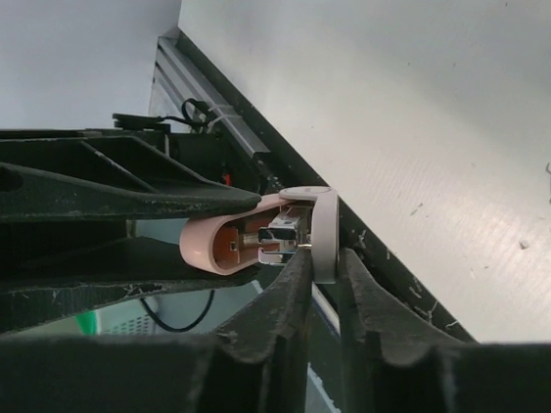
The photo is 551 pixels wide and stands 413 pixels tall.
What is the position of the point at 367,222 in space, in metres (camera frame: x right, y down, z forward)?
(0.073, 0.013, 0.327)

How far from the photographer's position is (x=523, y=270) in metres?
0.220

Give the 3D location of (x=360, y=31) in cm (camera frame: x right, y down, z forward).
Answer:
(6.6, -13.5, 31.9)

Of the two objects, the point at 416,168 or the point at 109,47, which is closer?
the point at 416,168

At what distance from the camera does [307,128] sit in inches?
15.19

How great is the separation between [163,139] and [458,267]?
0.316 m

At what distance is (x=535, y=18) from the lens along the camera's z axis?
0.205 meters

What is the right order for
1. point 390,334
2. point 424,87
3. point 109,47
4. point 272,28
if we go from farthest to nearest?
point 109,47 → point 272,28 → point 424,87 → point 390,334

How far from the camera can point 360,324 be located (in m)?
0.081

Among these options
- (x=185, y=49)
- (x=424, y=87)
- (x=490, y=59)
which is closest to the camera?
(x=490, y=59)

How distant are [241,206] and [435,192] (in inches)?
6.44

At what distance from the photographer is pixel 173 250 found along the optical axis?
0.600 feet

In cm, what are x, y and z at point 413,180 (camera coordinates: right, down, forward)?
(9.6, -1.8, 28.4)

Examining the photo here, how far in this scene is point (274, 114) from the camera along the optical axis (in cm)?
43.3

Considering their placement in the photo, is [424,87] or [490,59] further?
[424,87]

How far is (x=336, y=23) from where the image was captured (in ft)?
1.123

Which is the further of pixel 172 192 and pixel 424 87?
pixel 424 87

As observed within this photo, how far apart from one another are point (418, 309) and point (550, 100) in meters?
0.162

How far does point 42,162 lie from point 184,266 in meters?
0.066

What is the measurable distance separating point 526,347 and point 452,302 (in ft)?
0.836

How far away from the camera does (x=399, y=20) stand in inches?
11.21

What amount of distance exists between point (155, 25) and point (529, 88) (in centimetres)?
63.0

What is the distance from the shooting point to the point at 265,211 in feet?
0.532
